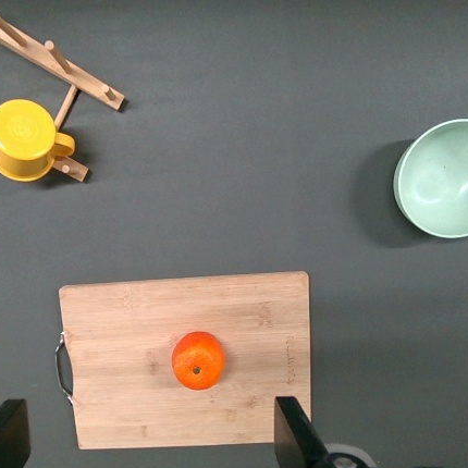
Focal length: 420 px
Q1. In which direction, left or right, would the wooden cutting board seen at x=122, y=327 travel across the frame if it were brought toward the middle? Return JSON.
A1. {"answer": "right"}

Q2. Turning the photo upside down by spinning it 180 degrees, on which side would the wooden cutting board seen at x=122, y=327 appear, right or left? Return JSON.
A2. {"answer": "right"}

